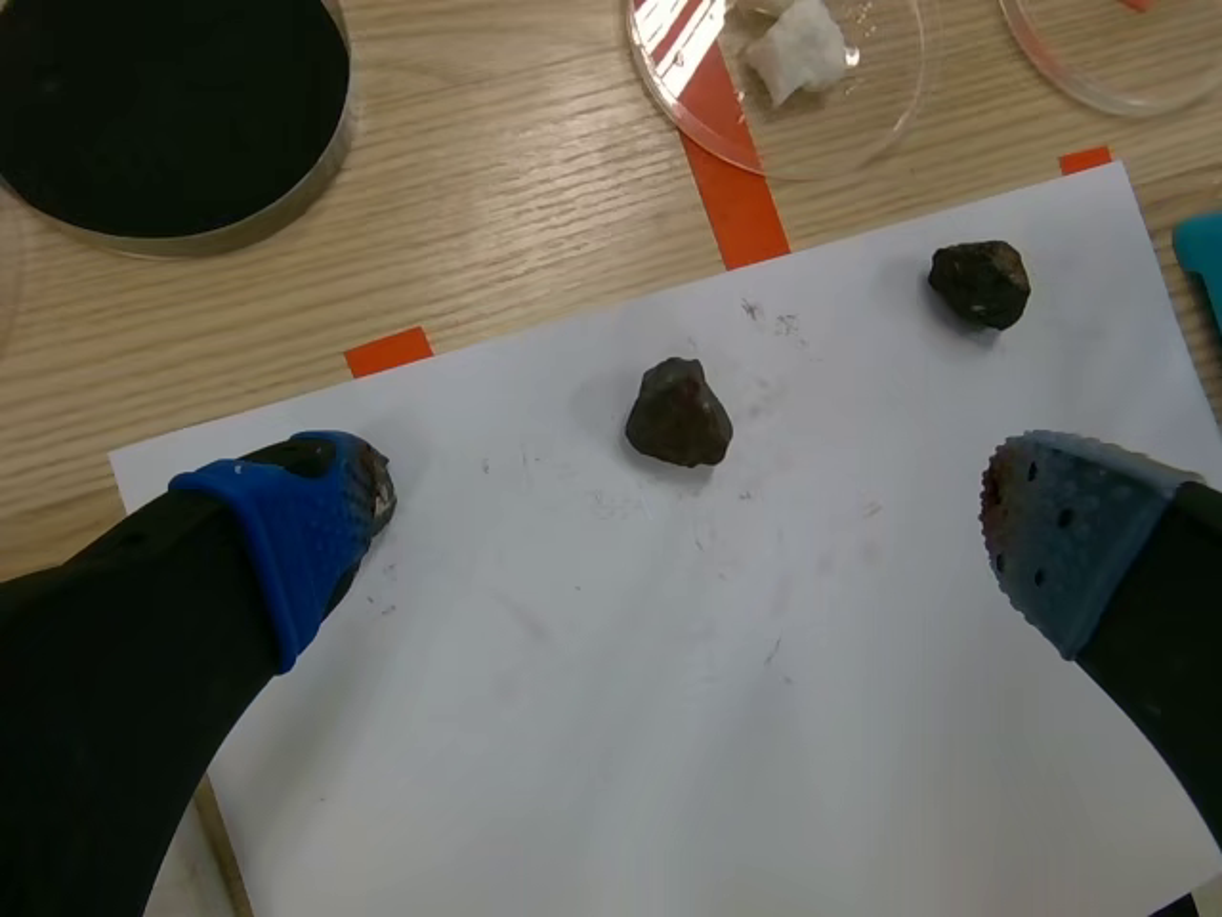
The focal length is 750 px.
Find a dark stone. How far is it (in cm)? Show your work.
Pixel: (678, 415)
Opposite edges: (668, 461), (700, 365)
Apparent span = sqrt((700 - 668)^2 + (461 - 365)^2) = 101 px
Physical span: about 2.5 cm
Distance from the camera = focal length * physical span / apparent span = 750 * 2.5 / 101 = 18.6 cm
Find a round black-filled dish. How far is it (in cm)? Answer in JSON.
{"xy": [163, 96], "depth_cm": 17.7}
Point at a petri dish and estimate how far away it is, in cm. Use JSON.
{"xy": [869, 115], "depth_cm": 21.8}
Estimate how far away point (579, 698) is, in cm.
18.6
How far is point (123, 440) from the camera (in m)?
0.173
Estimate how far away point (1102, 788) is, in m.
0.211
